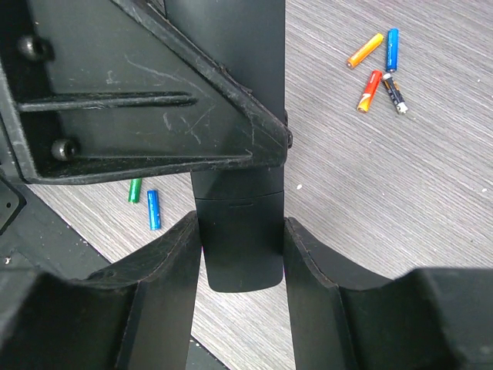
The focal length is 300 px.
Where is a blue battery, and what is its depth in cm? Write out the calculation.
Location: (393, 38)
Edge pixels: (391, 72), (393, 29)
Apparent span = sqrt((393 - 391)^2 + (72 - 29)^2) = 43 px
Actual span ≈ 4.4 cm
Distance from the camera = focal length * actual span / apparent span = 300 * 4.4 / 43 = 30.7 cm
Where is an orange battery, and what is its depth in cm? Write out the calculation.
Location: (357, 58)
Edge pixels: (348, 66), (382, 35)
Apparent span = sqrt((382 - 348)^2 + (66 - 35)^2) = 46 px
Actual span ≈ 4.5 cm
Distance from the camera = focal length * actual span / apparent span = 300 * 4.5 / 46 = 29.3 cm
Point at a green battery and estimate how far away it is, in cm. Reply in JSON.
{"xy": [134, 194], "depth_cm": 32.7}
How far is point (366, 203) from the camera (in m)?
0.297
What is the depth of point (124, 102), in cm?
9.1
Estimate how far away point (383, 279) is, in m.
0.074
